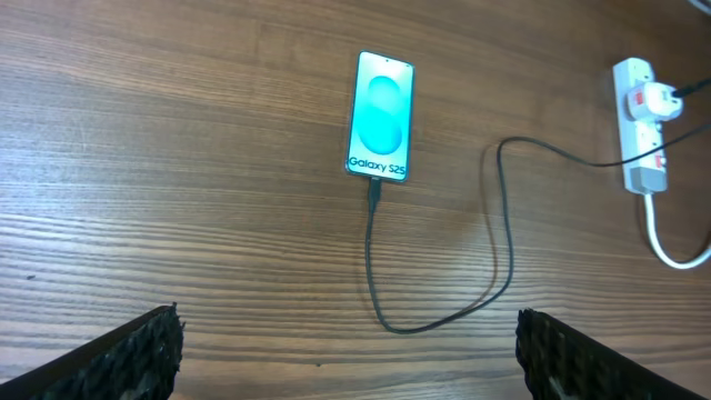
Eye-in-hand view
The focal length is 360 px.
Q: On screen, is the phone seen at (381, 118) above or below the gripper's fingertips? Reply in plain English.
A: In the shot, the phone seen at (381, 118) is above the gripper's fingertips.
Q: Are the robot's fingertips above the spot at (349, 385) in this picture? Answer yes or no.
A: Yes.
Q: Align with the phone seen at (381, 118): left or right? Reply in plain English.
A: Looks like right.
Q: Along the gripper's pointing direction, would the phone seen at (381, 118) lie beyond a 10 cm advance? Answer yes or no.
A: yes
